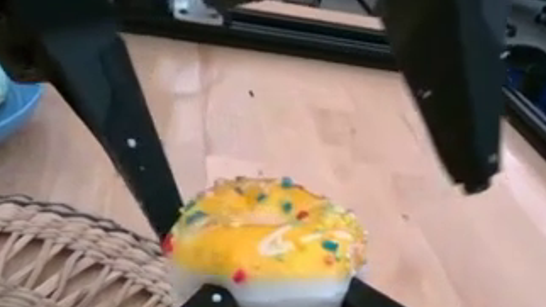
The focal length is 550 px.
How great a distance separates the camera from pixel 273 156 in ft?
1.314

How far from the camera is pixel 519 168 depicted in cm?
47.3

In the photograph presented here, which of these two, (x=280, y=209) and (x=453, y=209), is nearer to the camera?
(x=280, y=209)

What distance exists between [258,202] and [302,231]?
0.013m

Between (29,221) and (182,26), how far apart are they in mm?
323

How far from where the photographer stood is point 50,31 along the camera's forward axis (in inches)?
4.50

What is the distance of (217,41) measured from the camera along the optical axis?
56.5 cm

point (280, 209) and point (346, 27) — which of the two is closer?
point (280, 209)

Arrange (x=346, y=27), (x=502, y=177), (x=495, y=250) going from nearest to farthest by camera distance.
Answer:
(x=495, y=250)
(x=502, y=177)
(x=346, y=27)

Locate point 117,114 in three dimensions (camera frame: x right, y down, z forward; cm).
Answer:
(-3.3, -0.8, 11.5)

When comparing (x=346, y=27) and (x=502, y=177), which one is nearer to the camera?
(x=502, y=177)

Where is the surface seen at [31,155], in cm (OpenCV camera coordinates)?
(-15.3, 0.1, 33.6)

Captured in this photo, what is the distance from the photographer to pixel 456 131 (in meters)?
0.140

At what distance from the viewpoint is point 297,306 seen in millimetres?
90

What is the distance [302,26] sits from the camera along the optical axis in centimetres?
61.8

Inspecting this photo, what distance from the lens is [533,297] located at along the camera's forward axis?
329 mm

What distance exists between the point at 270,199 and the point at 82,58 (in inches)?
1.96

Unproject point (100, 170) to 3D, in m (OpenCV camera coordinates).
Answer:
(-0.109, 0.011, 0.339)

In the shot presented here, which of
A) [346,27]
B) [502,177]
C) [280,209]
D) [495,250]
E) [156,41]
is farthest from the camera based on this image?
[346,27]

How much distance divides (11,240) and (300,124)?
25.5 centimetres

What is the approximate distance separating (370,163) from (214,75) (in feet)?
0.549

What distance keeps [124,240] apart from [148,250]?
0.014 metres

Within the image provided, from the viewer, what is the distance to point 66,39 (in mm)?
115
